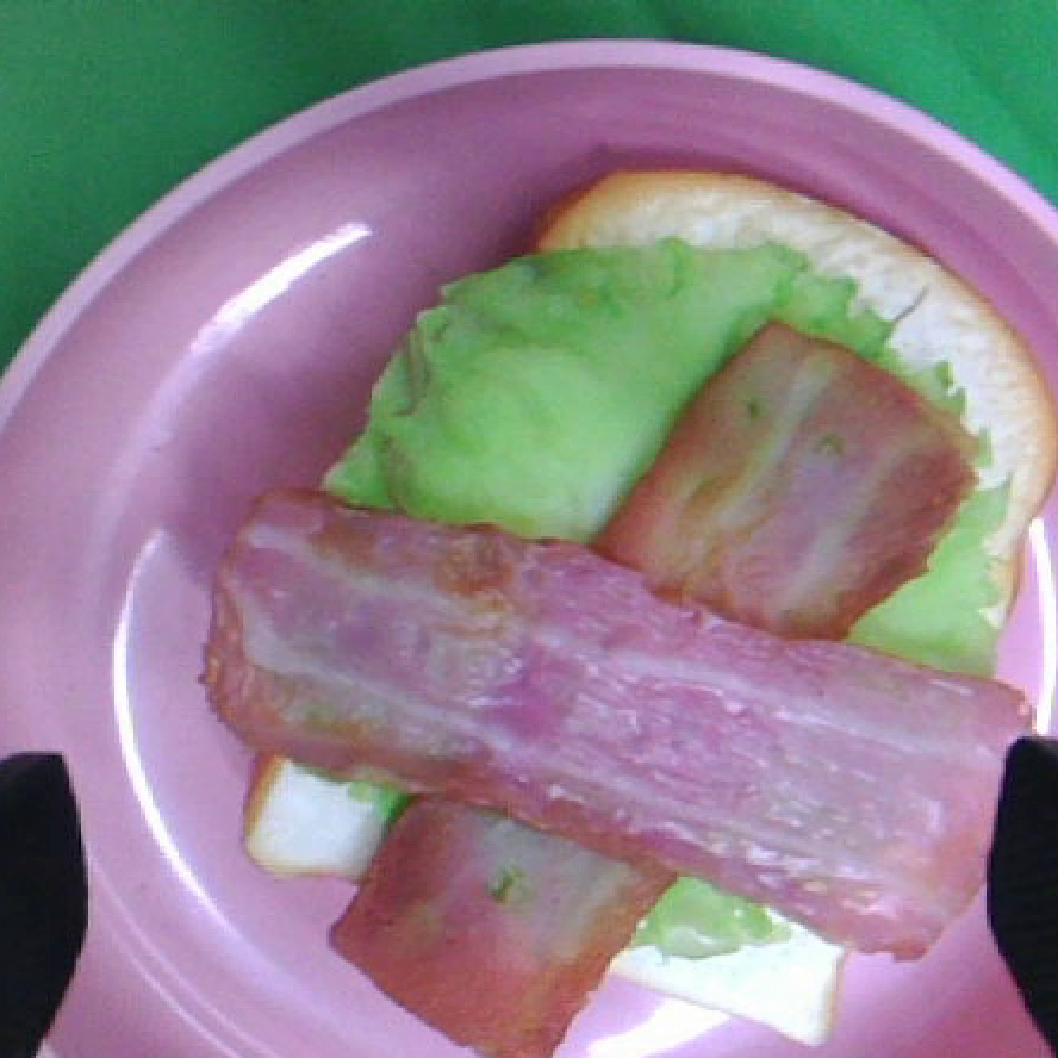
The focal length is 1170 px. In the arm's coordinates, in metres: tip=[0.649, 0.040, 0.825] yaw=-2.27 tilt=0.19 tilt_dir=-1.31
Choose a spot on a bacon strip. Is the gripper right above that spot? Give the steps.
Bacon strip: pixel (475, 666)
Where the gripper would land: (486, 647)
Error right in the image ≈ -0.002 m
Error up in the image ≈ -0.003 m
Image right, in the arm's axes = (cos(yaw), sin(yaw)) = (cos(-2.27), sin(-2.27)) = (-0.644, -0.765)
Image up, in the arm's axes = (-sin(yaw), cos(yaw)) = (0.765, -0.644)
Move = error right · image right + error up · image up = -0.002 · (-0.644, -0.765) + (-0.003) · (0.765, -0.644) = (-0.001, 0.003) m
Goal = tip + move = (0.649, 0.040) + (-0.001, 0.003) = (0.648, 0.043) m
Distance to move = √((-0.001)² + 0.003²) = 0.003 m
Lined up (within 0.02 m)? 0.003 < 0.02, so yes
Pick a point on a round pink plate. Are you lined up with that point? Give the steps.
Round pink plate: pixel (198, 375)
Where the gripper would land: (486, 647)
Error right in the image ≈ -0.044 m
Error up in the image ≈ 0.039 m
Image right, in the arm's axes = (cos(yaw), sin(yaw)) = (cos(-2.27), sin(-2.27)) = (-0.644, -0.765)
Image up, in the arm's axes = (-sin(yaw), cos(yaw)) = (0.765, -0.644)
Move = error right · image right + error up · image up = -0.044 · (-0.644, -0.765) + 0.039 · (0.765, -0.644) = (0.058, 0.009) m
Goal = tip + move = (0.649, 0.040) + (0.058, 0.009) = (0.707, 0.049) m
Distance to move = √(0.058² + 0.009²) = 0.059 m
Lined up (within 0.02 m)? 0.059 ≥ 0.02, so no
